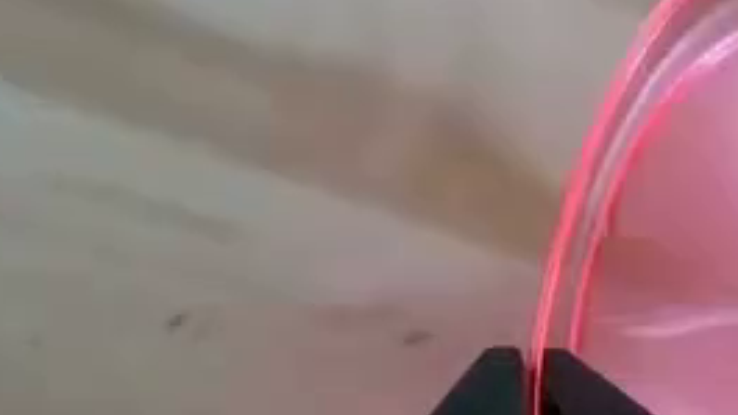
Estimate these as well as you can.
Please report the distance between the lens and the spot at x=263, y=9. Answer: 15.3 cm
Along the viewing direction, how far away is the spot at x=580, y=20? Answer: 18.2 cm
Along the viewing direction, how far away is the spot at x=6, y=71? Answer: 13.7 cm
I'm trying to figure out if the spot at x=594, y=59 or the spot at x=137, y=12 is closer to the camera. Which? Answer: The spot at x=137, y=12
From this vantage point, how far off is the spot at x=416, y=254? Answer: 16.3 cm
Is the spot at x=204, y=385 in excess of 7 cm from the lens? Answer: Yes
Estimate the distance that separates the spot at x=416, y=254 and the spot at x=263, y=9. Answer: 5.0 cm
